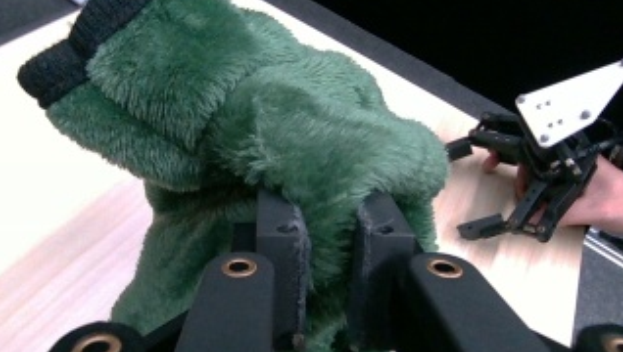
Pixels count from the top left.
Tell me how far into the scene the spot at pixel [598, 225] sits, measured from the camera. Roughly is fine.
about 413 mm
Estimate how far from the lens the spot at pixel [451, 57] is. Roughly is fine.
about 1301 mm
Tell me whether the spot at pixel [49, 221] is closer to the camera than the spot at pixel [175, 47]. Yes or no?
no
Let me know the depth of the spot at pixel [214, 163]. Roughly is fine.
about 110 mm
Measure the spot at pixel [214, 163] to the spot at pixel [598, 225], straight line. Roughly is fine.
about 423 mm
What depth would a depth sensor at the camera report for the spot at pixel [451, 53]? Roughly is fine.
about 1293 mm
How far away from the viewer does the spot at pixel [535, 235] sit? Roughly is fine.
about 380 mm
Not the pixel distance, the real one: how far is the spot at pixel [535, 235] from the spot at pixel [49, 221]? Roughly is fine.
about 400 mm
